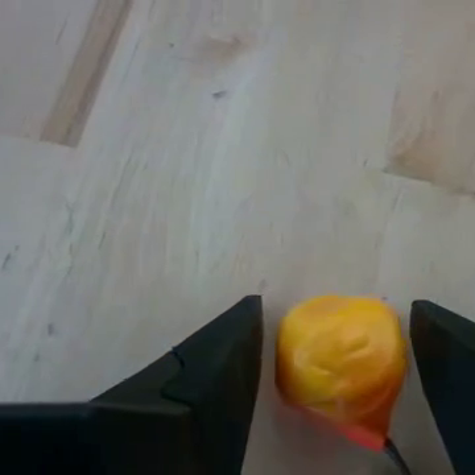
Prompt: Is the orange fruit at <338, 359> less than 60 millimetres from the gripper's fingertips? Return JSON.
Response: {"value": true}

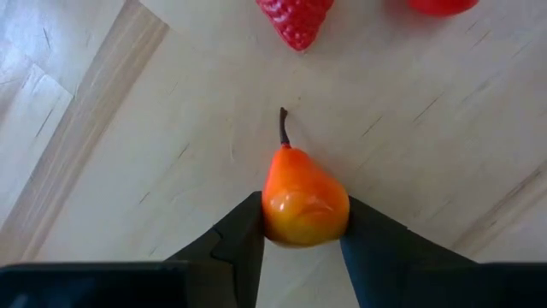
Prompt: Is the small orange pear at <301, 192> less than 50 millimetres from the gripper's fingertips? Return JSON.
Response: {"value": true}

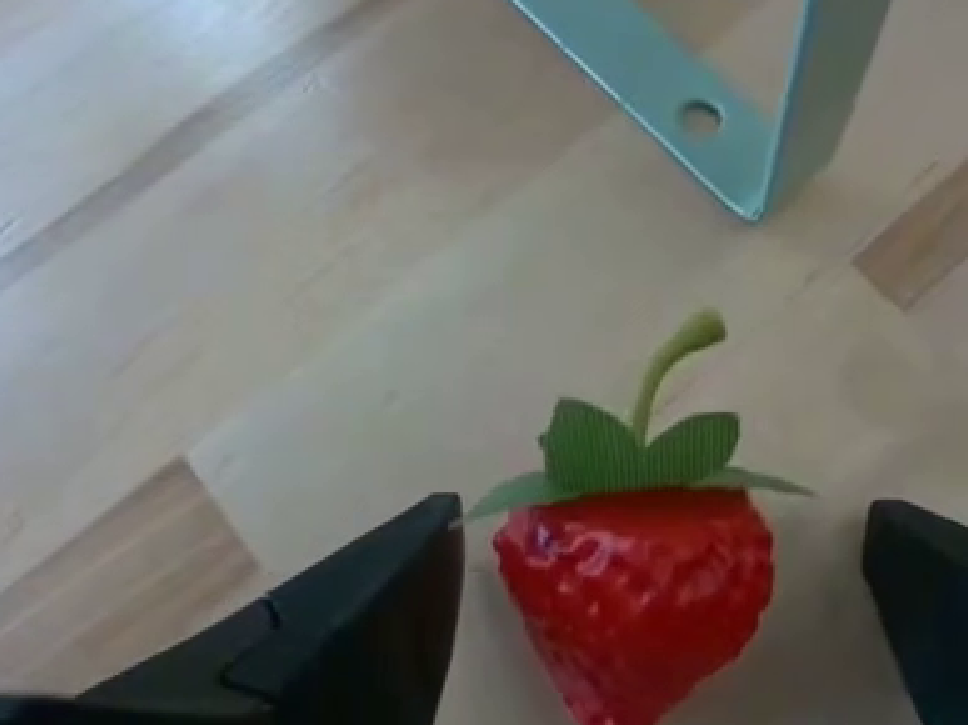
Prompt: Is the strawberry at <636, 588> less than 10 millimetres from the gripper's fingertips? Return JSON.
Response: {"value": false}

